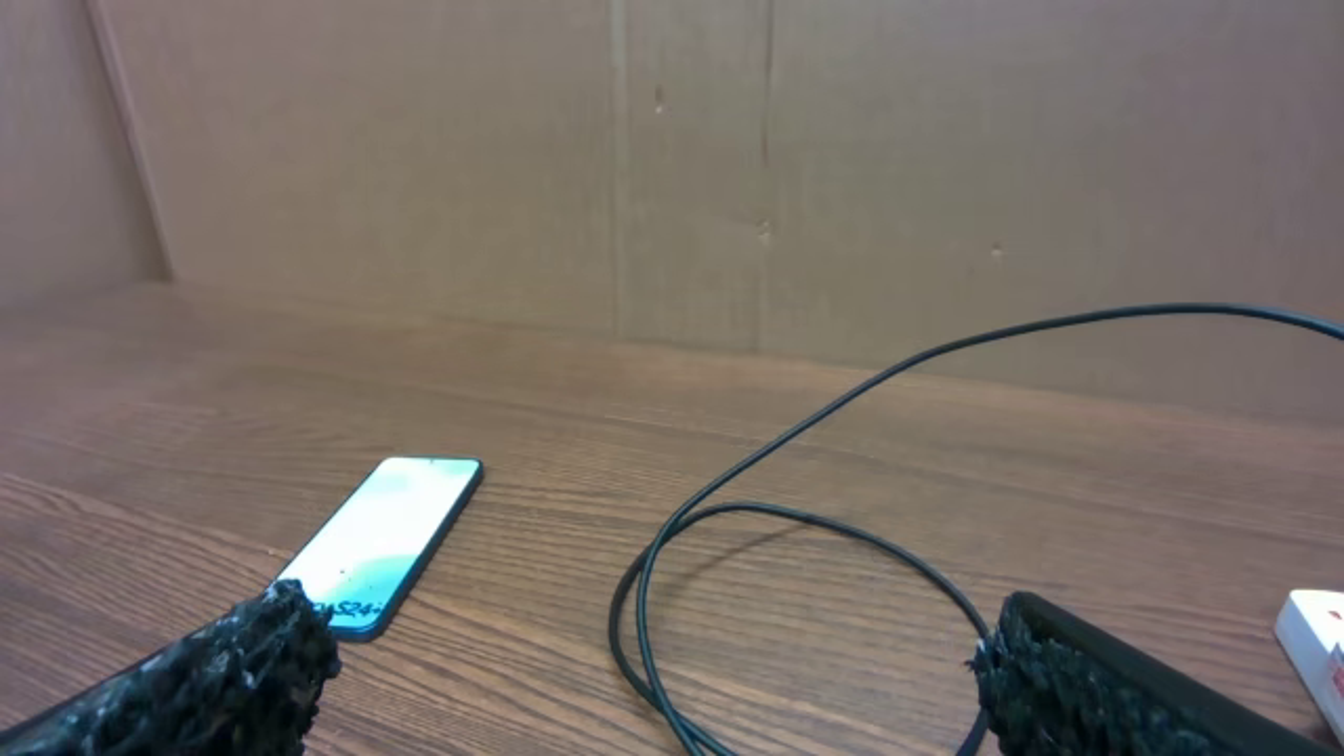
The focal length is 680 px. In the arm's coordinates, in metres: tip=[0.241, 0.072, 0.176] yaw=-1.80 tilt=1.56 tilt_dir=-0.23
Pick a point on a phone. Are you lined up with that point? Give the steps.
Phone: pixel (358, 568)
Where the gripper would land, going straight down: below the image
Offset right in the image: about -0.176 m
Offset up in the image: about 0.224 m
Image right, in the arm's axes = (cos(yaw), sin(yaw)) = (cos(-1.80), sin(-1.80)) = (-0.227, -0.974)
Image up, in the arm's axes = (-sin(yaw), cos(yaw)) = (0.974, -0.227)
Move = offset right * image right + offset up * image up = -0.176 * (-0.227, -0.974) + 0.224 * (0.974, -0.227) = (0.258, 0.121) m
Target = tip + move = (0.241, 0.072) + (0.258, 0.121) = (0.499, 0.193) m
Length of the move = sqrt(0.258^2 + 0.121^2) = 0.285 m
Lined up (within 0.02 m)? 0.285 >= 0.02, so no
